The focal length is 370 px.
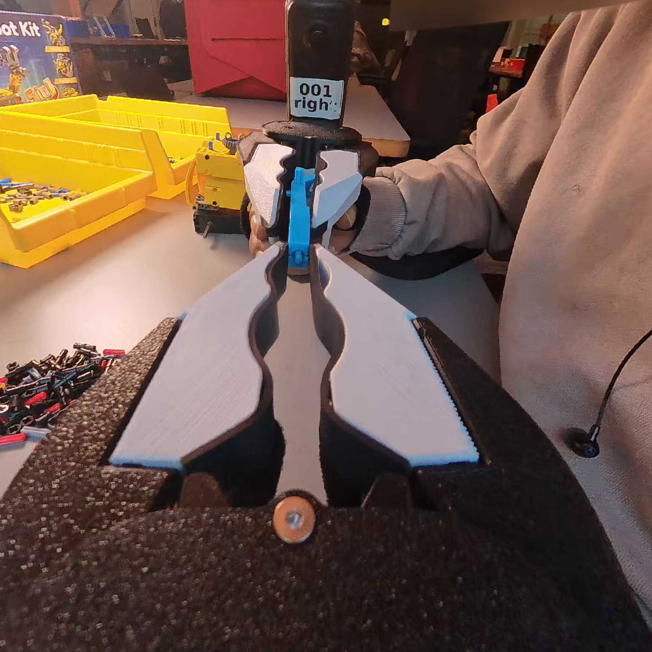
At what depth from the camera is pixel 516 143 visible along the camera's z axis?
337mm

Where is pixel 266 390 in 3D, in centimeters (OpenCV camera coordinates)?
(-1.3, 1.3, 7.8)

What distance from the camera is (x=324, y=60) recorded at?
0.23 metres

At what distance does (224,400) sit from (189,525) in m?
0.03

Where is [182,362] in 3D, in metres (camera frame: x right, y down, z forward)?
(-0.033, 0.007, 0.083)

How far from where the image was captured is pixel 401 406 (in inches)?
3.02

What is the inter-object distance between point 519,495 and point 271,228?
0.445 ft

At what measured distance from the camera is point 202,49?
0.88 metres

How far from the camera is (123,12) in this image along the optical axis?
11.187 ft

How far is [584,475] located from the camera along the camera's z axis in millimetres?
211

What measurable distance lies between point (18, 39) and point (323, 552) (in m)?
0.80

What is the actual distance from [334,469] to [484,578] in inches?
1.39

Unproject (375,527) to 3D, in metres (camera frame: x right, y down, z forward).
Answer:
(0.006, 0.028, 0.055)

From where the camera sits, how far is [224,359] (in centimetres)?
8.4

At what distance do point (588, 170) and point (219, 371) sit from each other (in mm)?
251

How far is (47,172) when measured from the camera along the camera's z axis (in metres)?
0.50

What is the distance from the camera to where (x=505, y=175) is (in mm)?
357
